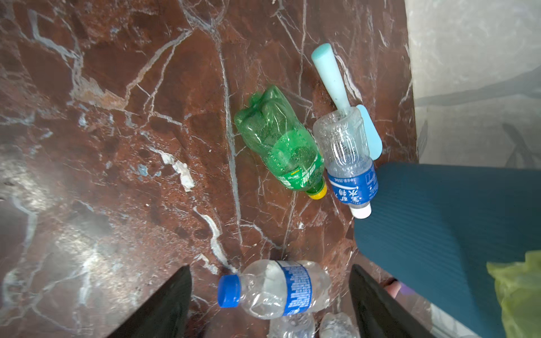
### Suppose both were swapped for identical balls at the same spots. Which ball would appear larger, the white cap located at [361, 213] or the crushed green bottle located at [271, 129]?
The crushed green bottle.

### Trimming the picture strip by strip from its bottom, does the white cap located at [361, 213] survive longer than the crushed green bottle located at [271, 129]?
No.

### In image terms, which way, left or right, should the gripper shift to go from the white cap located at [361, 213] over to the crushed green bottle located at [271, 129]?
Left.

### If I crop the image to keep only what lies left of the gripper, will the white cap located at [361, 213] still be in the crop?
No.

### Trimming the image upward from its lower edge, which of the blue-labelled bottle located at [339, 129] or the white cap located at [361, 213] is the first to be trimmed off?
The white cap.

